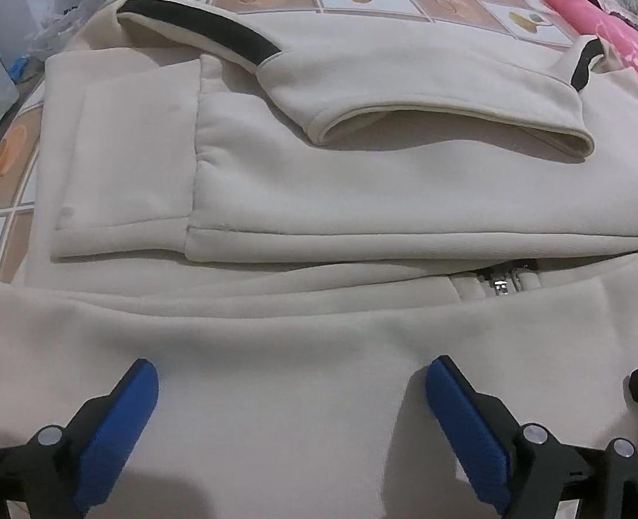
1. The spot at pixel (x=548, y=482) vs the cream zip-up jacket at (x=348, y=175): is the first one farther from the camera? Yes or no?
No.
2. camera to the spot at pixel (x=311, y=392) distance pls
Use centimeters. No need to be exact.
11 cm.
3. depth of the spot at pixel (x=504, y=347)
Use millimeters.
119 mm.
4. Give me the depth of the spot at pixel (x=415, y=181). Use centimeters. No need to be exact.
15 cm.
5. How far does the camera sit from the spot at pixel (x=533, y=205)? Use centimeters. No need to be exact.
14 cm.
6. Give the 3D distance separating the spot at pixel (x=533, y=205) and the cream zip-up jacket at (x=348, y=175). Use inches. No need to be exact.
3 in.
